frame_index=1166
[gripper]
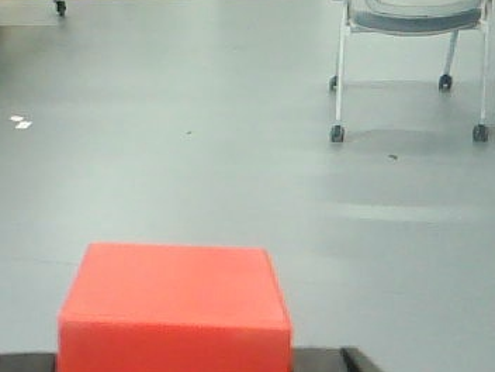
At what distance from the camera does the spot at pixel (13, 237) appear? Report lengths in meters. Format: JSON {"answer_m": 1.95}
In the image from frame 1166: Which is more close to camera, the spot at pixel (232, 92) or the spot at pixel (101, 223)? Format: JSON {"answer": "spot at pixel (101, 223)"}
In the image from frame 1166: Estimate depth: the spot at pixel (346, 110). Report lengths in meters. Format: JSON {"answer_m": 2.68}
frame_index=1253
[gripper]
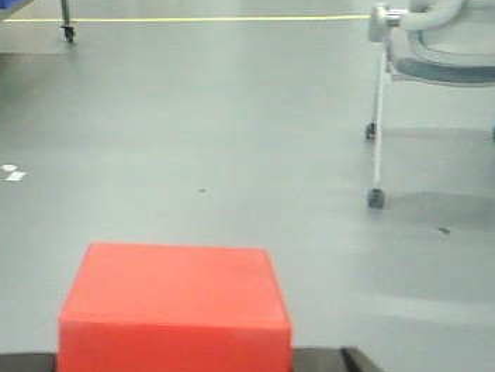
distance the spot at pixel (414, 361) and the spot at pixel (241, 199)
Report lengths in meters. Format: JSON {"answer_m": 0.81}
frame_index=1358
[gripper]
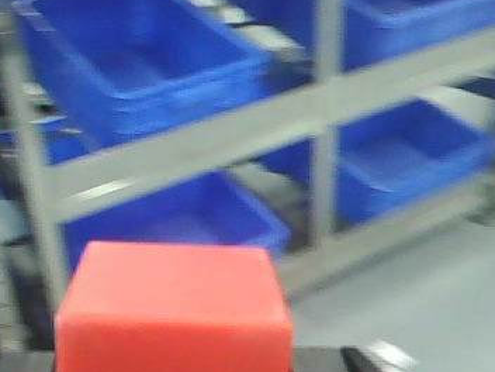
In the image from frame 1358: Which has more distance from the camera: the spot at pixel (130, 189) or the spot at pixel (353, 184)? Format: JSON {"answer": "spot at pixel (353, 184)"}
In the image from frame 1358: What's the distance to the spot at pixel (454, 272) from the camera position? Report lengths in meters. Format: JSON {"answer_m": 1.92}
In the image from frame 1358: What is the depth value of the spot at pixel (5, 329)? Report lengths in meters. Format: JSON {"answer_m": 1.13}
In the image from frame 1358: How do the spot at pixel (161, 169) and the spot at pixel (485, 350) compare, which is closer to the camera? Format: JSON {"answer": "spot at pixel (161, 169)"}
